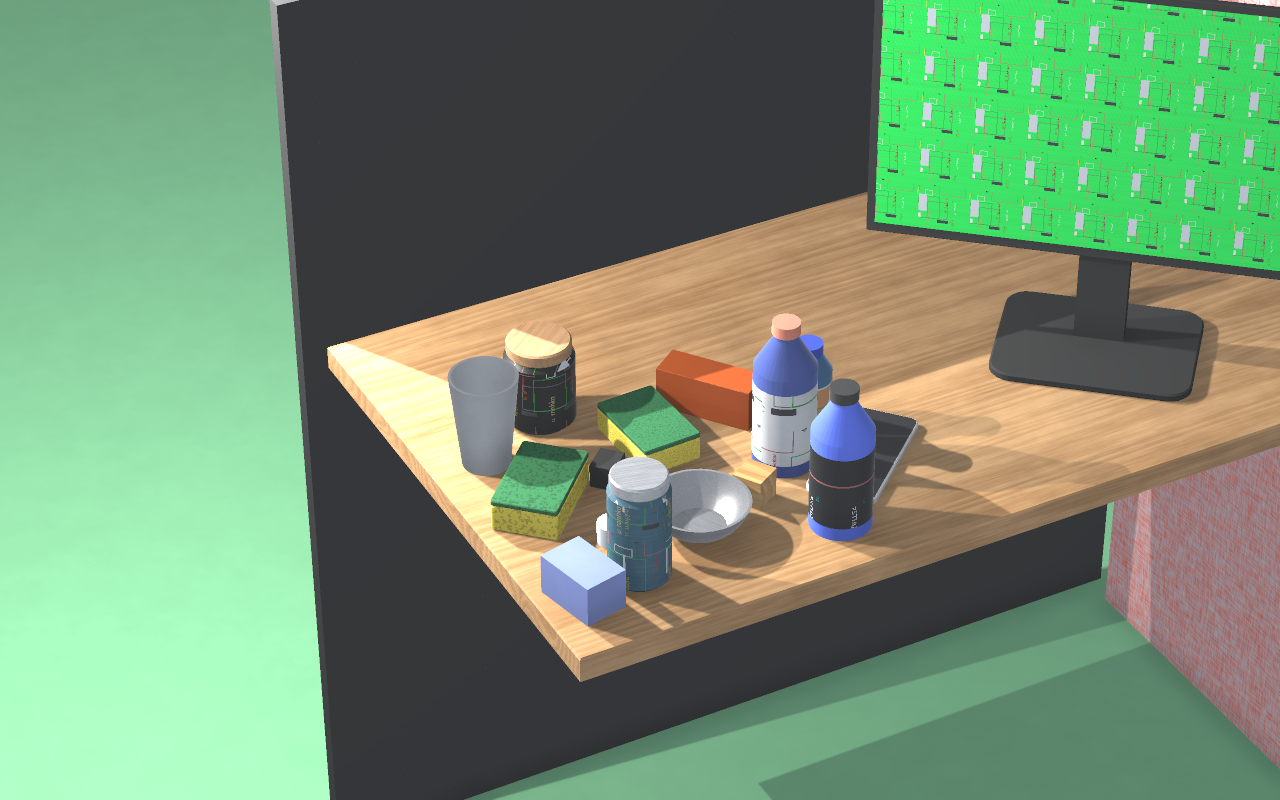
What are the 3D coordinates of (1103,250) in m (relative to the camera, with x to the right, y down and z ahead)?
(0.497, -0.160, 3.722)

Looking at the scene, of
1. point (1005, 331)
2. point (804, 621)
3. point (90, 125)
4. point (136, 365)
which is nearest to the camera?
point (1005, 331)

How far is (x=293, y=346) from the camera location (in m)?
5.184

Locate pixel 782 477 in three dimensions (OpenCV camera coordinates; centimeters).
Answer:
(14.8, 8.1, 360.6)

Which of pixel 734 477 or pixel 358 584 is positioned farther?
pixel 358 584

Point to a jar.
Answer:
[640, 522]

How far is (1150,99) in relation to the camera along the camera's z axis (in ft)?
11.827

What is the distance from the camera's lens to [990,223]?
147.08 inches

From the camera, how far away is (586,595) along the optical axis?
3.387 meters

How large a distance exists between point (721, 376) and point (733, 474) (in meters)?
0.155

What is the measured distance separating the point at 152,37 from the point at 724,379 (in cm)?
254.4

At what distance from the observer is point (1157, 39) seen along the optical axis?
3564mm

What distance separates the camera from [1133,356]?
377.0 cm

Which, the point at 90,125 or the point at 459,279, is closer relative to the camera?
the point at 459,279

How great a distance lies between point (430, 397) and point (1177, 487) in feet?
3.776

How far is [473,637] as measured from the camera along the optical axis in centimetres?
421.4

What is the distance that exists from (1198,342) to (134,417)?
1834 mm

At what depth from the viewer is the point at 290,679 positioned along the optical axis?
14.915 feet

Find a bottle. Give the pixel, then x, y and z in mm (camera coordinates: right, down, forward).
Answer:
(842, 466), at (202, 66, 3465)
